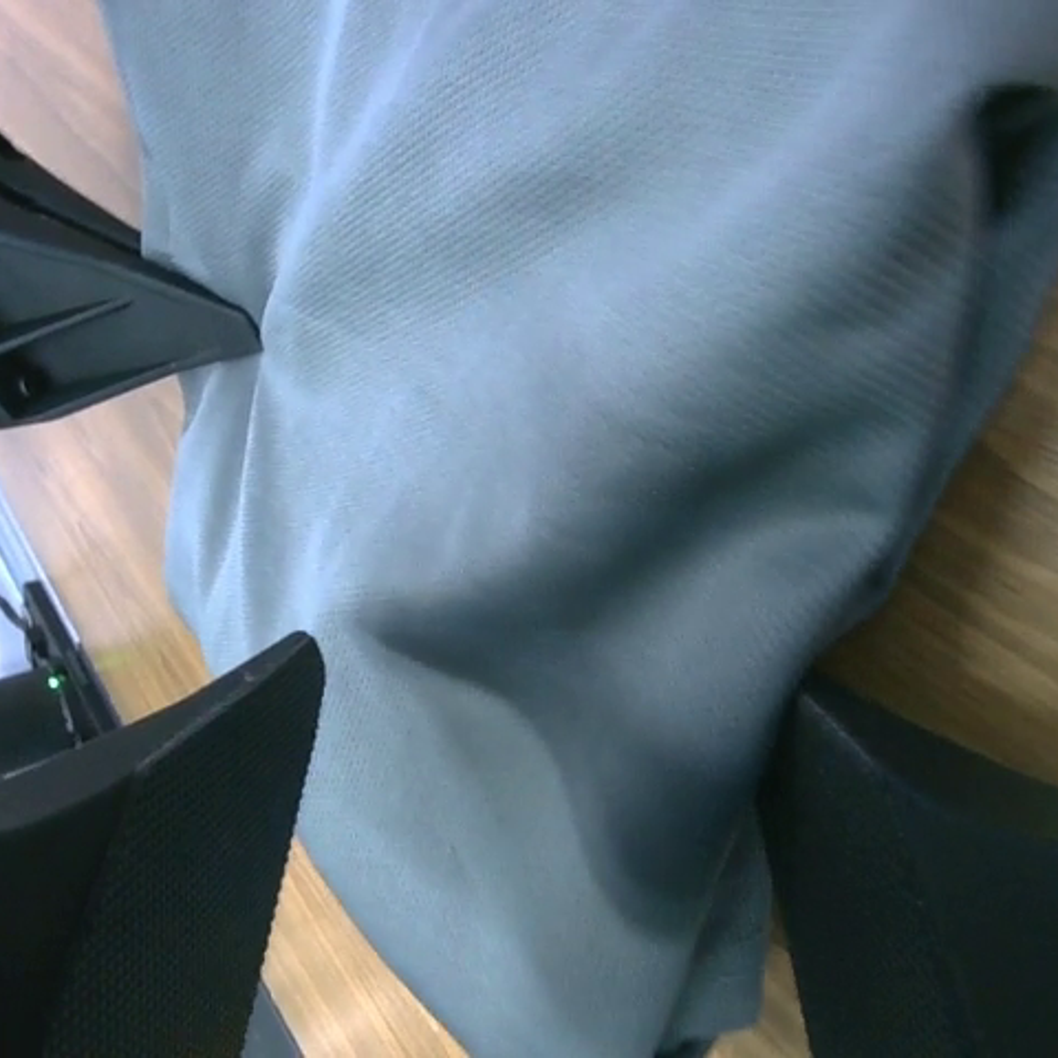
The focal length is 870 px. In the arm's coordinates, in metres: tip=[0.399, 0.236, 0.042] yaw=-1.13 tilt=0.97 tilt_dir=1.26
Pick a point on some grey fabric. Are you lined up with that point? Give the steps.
Grey fabric: at (644, 298)
Going straight down, the gripper lands at: (524, 648)
Offset right in the picture: about 0.030 m
Offset up in the picture: about 0.058 m
Picture right, in the arm's axes = (cos(yaw), sin(yaw)) = (cos(-1.13), sin(-1.13)) = (0.427, -0.904)
Picture up, in the arm's axes = (-sin(yaw), cos(yaw)) = (0.904, 0.427)
Move = offset right * picture right + offset up * picture up = 0.030 * (0.427, -0.904) + 0.058 * (0.904, 0.427) = (0.065, -0.002) m
New position = tip + move = (0.399, 0.236) + (0.065, -0.002) = (0.464, 0.234) m
Distance to move = sqrt(0.065^2 + (-0.002)^2) = 0.065 m
Lined up (within 0.02 m)? 0.065 >= 0.02, so no
